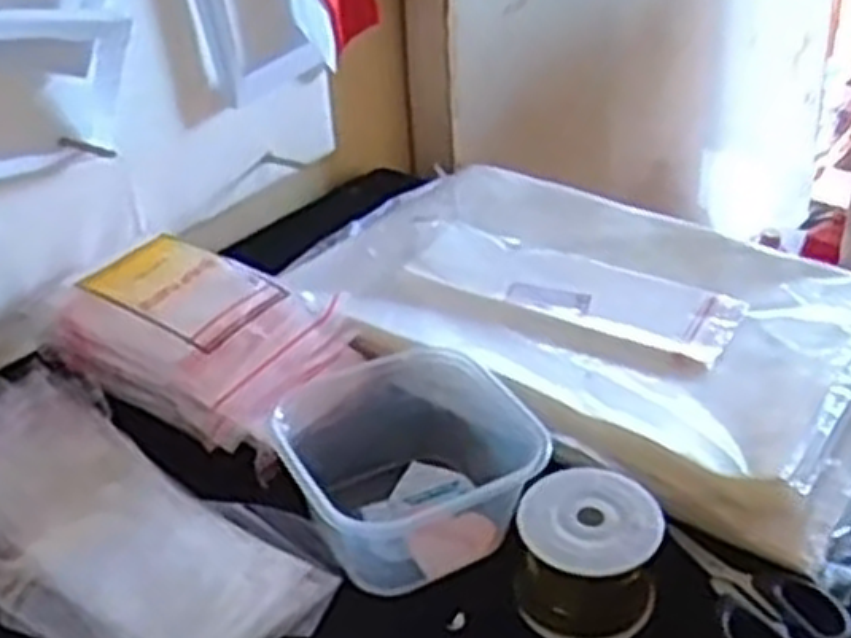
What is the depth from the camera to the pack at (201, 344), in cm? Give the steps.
Edges: (48, 324), (275, 458)
Physical span parallel to the image plane ≈ 15.4 cm
Apparent span = √((275 - 48)² + (458 - 324)²) = 264 px
Focal length ≈ 1100 px
Depth = focal length × physical span / apparent span = 1100 × 15.4 / 264 = 64.2 cm
